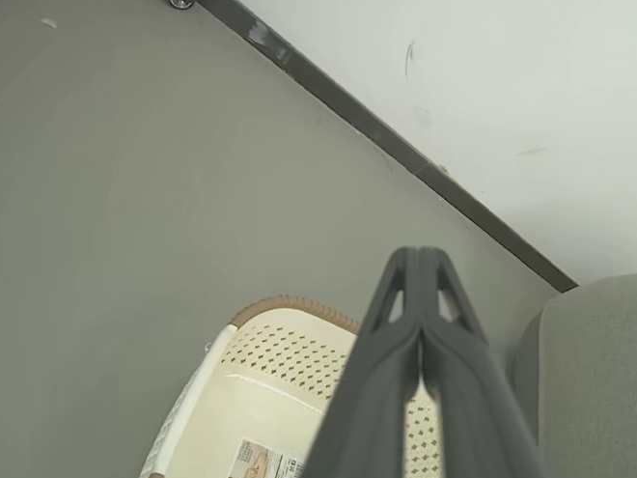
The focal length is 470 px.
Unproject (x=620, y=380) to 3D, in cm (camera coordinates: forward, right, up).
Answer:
(55.2, 39.3, -19.1)

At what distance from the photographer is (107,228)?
0.599 m

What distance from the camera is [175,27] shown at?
78.6 centimetres

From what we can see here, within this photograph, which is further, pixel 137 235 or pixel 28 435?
pixel 137 235

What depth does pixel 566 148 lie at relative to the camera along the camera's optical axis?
779mm

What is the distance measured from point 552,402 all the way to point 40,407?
1.990 ft

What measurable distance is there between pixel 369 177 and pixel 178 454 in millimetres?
536

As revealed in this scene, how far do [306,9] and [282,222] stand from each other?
1.186 ft

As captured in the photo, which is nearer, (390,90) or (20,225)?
(20,225)

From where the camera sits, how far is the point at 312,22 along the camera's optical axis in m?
0.801

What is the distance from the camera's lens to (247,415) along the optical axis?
22.20 inches

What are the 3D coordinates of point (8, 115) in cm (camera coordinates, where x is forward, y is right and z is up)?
(59.9, -34.2, 13.9)

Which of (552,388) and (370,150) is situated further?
(370,150)

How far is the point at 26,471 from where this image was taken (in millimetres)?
460

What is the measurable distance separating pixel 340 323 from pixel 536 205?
59.7 centimetres

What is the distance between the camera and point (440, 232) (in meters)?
0.900

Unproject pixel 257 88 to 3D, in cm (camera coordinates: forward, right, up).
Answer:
(82.0, -9.8, 25.1)

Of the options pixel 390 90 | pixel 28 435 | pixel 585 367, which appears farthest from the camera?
pixel 390 90

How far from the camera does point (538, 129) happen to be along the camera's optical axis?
77.4cm

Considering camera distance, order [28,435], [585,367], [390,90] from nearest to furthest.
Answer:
[28,435]
[585,367]
[390,90]

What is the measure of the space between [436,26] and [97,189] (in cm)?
53.2

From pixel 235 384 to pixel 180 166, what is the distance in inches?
11.81

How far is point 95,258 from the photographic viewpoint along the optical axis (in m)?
0.579
